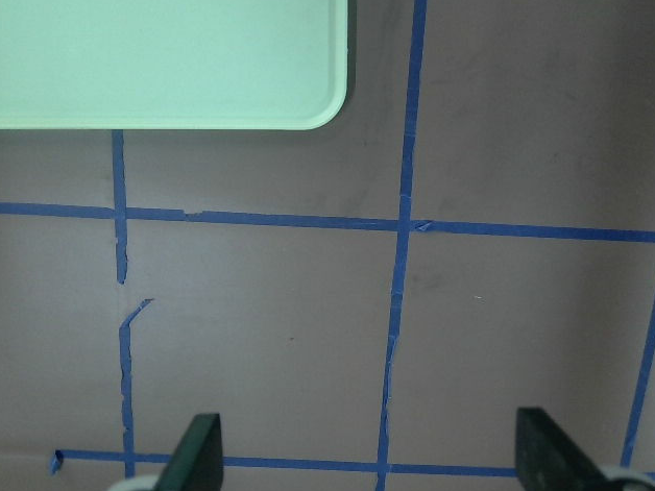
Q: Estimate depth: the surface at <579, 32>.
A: About 38.5cm.
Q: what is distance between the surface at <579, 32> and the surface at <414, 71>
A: I'd say 13.4cm.
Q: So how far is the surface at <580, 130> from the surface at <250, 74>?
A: Best guess: 27.6cm.
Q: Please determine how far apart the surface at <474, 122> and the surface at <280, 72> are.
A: approx 16.4cm
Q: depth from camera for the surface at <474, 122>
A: 40.1cm or so.
